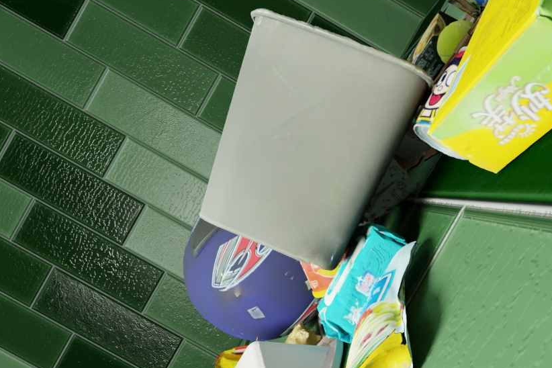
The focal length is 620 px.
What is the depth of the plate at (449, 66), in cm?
105.5
